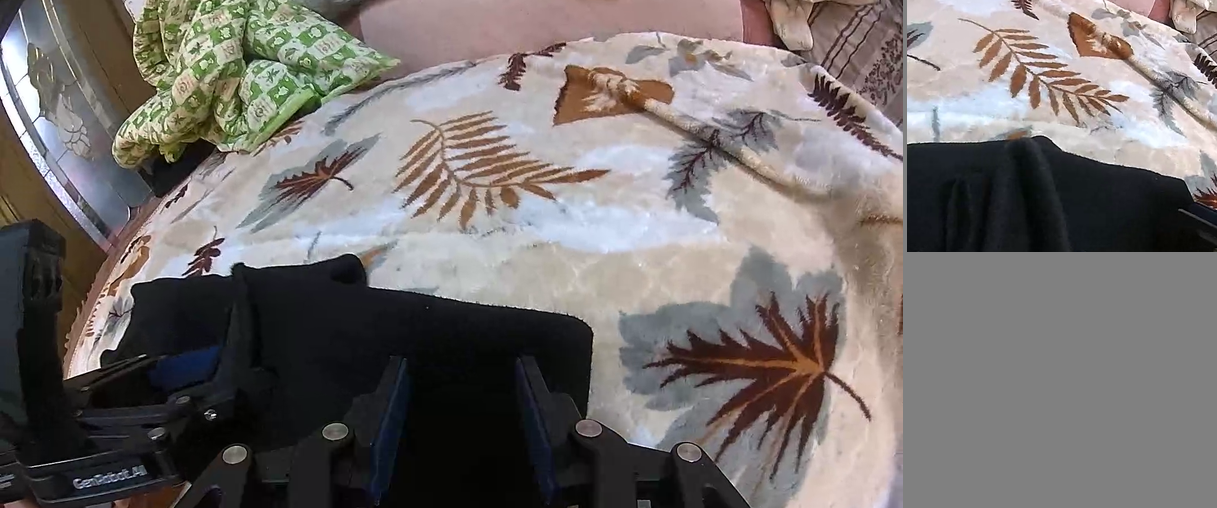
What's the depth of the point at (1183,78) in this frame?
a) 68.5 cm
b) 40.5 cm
b
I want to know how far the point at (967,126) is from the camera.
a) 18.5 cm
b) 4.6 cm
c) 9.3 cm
a
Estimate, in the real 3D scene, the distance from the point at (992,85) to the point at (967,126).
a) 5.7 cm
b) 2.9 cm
a
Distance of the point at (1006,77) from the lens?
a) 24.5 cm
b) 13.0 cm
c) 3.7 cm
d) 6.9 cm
a
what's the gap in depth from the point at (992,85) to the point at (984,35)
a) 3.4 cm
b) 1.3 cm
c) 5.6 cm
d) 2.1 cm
c
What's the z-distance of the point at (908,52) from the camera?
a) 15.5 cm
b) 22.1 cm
b
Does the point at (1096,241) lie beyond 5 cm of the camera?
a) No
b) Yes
b
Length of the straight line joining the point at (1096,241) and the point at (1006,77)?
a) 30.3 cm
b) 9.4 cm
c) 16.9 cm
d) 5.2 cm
c
